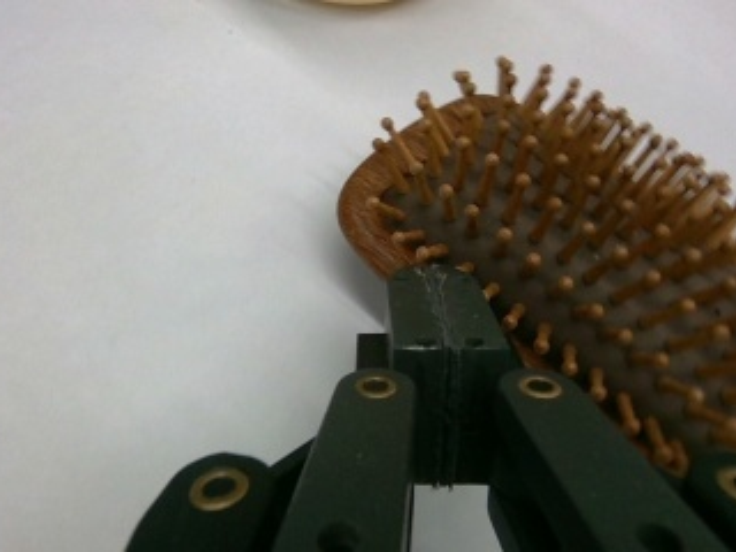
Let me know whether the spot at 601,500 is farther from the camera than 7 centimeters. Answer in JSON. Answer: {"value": false}
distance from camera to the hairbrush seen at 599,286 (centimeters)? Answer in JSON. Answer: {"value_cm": 9.6}
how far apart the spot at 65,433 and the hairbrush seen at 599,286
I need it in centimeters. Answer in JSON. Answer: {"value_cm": 11.3}
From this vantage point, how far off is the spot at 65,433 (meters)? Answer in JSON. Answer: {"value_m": 0.105}
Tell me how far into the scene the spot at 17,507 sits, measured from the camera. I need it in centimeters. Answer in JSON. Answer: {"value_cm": 9.8}
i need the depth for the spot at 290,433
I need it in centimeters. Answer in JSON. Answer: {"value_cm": 11.2}
